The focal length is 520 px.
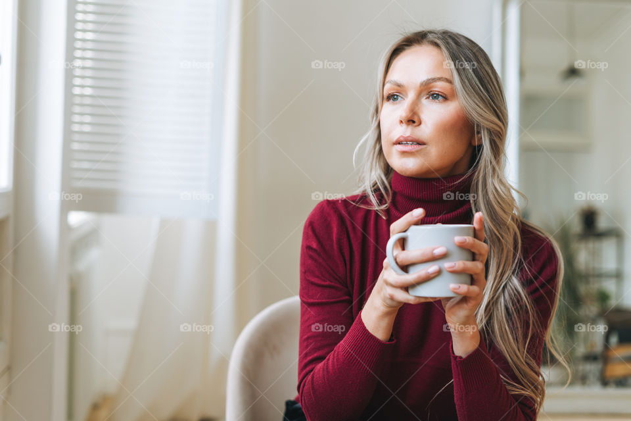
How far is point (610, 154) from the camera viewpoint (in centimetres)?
204

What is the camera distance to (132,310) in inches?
79.9

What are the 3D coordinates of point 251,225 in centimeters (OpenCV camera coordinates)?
(-22, 5, 180)

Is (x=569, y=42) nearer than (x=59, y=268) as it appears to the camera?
No

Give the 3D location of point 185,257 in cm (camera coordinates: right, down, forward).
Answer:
(-44, 16, 178)

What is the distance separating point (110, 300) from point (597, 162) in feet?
6.46

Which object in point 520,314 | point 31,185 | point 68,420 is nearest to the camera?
point 520,314

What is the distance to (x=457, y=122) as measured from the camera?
968mm

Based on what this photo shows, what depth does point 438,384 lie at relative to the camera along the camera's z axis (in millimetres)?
969

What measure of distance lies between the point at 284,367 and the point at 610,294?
1.55 meters

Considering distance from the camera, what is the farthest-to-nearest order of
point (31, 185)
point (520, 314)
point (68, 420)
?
point (68, 420), point (31, 185), point (520, 314)

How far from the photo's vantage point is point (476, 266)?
70 centimetres

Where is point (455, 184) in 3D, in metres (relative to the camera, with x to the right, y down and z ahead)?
(0.27, -0.05, 1.01)

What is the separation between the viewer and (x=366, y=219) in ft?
3.42

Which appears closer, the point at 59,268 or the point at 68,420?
the point at 59,268

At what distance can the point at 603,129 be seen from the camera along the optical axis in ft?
6.69

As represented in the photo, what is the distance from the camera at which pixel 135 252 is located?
1925mm

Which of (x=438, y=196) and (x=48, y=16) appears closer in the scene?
(x=438, y=196)

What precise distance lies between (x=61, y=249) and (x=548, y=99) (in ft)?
5.93

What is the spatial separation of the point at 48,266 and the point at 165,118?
60 cm

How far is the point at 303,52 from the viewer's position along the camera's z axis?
1916 mm

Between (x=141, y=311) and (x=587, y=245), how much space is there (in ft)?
5.63

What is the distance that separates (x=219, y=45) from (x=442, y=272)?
4.46ft
